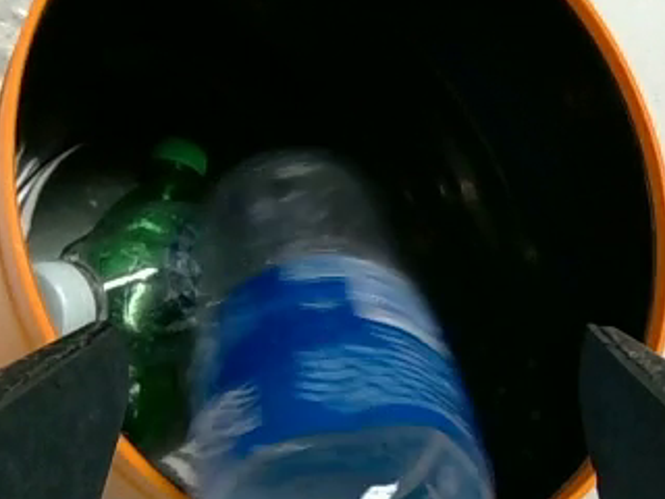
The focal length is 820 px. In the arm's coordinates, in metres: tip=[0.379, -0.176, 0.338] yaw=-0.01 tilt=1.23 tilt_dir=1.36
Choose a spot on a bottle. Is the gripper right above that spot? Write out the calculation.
Bottle: at (341, 462)
Where the gripper would land: (232, 383)
Offset right in the image ≈ 0.017 m
Offset up in the image ≈ -0.020 m
Image right, in the arm's axes = (cos(yaw), sin(yaw)) = (cos(-0.01), sin(-0.01)) = (1.000, -0.010)
Image up, in the arm's axes = (-sin(yaw), cos(yaw)) = (0.010, 1.000)
Move = offset right × image right + offset up × image up = 0.017 × (1.000, -0.010) + (-0.020) × (0.010, 1.000) = (0.017, -0.020) m
Goal = tip + move = (0.379, -0.176) + (0.017, -0.020) = (0.396, -0.196) m
Distance to move = √(0.017² + (-0.020)²) = 0.026 m
Lined up (within 0.02 m)? 0.026 ≥ 0.02, so no
